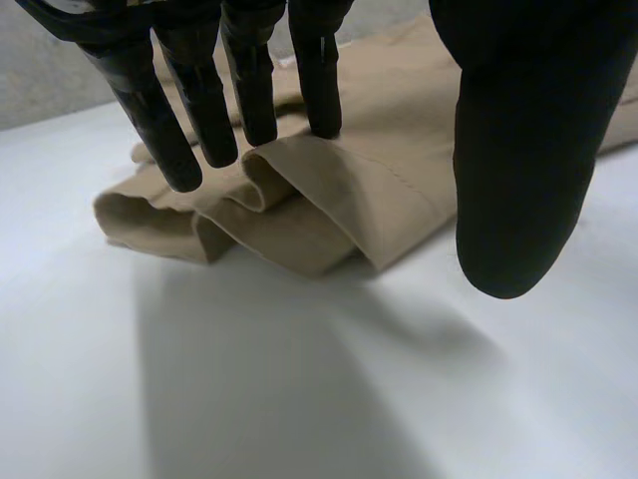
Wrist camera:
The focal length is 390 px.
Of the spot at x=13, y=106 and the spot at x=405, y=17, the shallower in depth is the spot at x=13, y=106.
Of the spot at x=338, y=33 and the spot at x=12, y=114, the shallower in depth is the spot at x=12, y=114.
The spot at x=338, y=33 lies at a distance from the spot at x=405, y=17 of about 0.159 m.
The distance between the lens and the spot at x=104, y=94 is 0.643 m.
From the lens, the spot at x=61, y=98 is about 0.622 m away.
